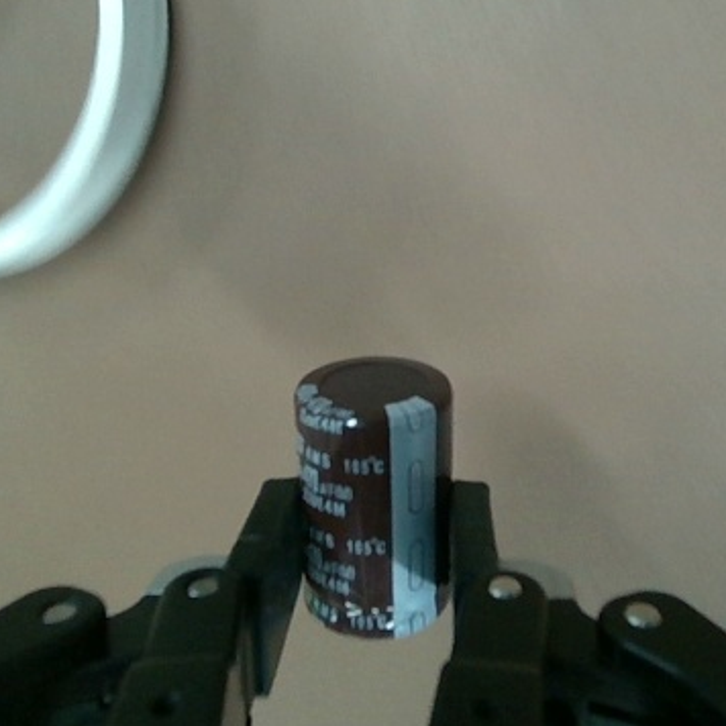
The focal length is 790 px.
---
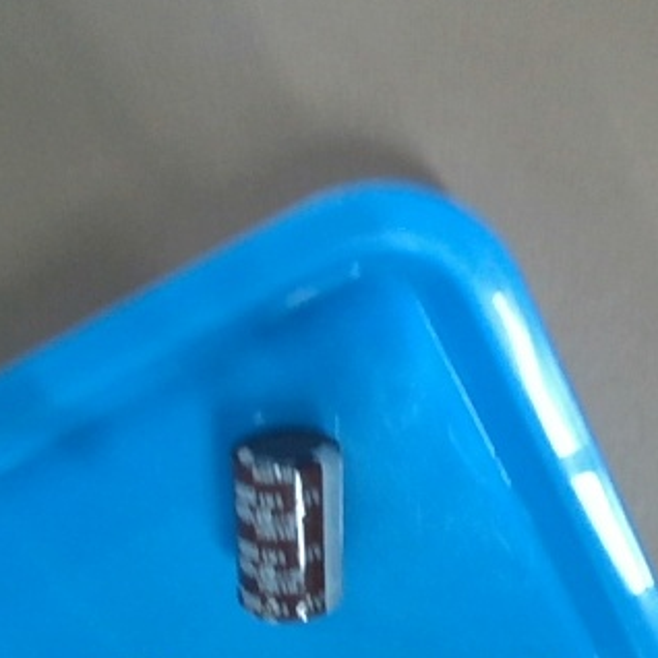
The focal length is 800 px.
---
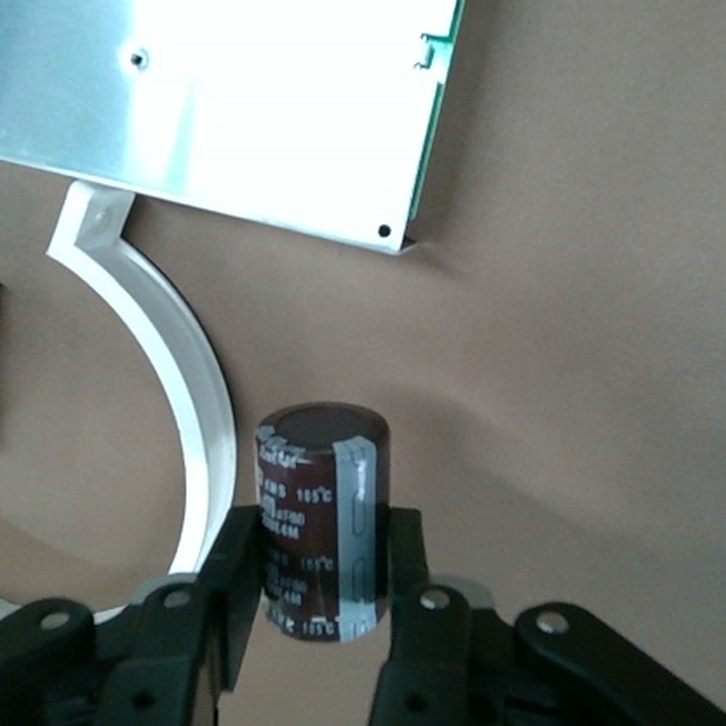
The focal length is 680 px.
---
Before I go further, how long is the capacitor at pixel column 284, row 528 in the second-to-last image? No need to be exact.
2 in
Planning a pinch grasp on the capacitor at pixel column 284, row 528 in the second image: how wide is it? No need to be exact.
1 in
